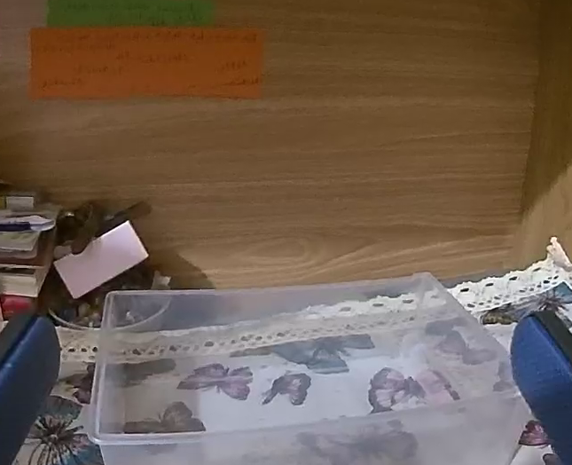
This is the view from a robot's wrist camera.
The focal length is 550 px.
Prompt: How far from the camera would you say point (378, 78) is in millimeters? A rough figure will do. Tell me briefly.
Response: Judging by eye, point (378, 78) is 507 millimeters from the camera.

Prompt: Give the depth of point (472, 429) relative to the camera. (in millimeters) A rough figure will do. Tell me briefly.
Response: The z-distance from the camera to point (472, 429) is 306 millimeters.

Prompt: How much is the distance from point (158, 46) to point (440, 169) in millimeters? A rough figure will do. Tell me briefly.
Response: As the crow flies, point (158, 46) to point (440, 169) is 317 millimeters.

